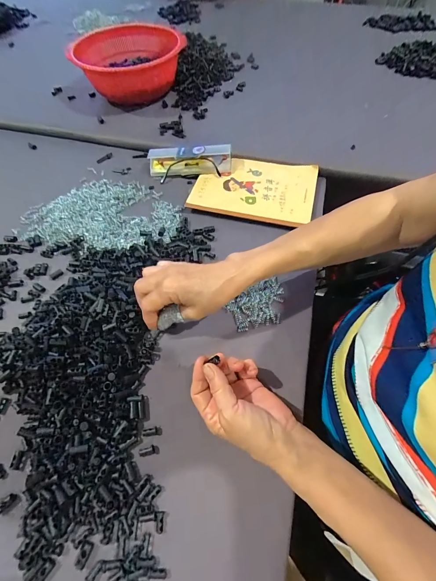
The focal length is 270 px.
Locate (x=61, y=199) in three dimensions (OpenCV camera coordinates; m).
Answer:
(-0.275, -0.160, 0.471)

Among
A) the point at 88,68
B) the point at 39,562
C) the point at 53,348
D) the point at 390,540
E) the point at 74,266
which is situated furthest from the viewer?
the point at 88,68

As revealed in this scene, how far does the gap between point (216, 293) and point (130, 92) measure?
562mm

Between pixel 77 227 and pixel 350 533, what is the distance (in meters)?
0.508

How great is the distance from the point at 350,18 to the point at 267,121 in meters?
0.454

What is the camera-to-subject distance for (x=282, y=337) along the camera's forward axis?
0.352m

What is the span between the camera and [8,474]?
286 mm

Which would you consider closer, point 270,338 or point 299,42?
point 270,338

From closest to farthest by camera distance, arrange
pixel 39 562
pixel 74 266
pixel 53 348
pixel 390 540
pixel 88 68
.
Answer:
1. pixel 390 540
2. pixel 39 562
3. pixel 53 348
4. pixel 74 266
5. pixel 88 68

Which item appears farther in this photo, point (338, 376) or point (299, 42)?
point (299, 42)

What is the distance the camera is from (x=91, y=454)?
0.926 feet

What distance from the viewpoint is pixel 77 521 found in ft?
0.859

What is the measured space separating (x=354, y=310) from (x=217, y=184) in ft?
1.028

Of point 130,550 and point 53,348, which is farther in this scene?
point 53,348

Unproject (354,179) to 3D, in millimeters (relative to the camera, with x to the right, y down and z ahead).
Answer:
(257, -210, 505)

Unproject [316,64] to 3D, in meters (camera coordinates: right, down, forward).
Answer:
(0.273, -0.629, 0.743)

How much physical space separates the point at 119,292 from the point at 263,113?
647mm

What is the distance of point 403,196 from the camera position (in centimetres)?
29.5

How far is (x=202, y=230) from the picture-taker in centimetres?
43.9

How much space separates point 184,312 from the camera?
306mm

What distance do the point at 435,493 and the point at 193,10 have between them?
1414mm

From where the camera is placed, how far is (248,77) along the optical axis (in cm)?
66.1

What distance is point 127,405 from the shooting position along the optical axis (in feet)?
0.996
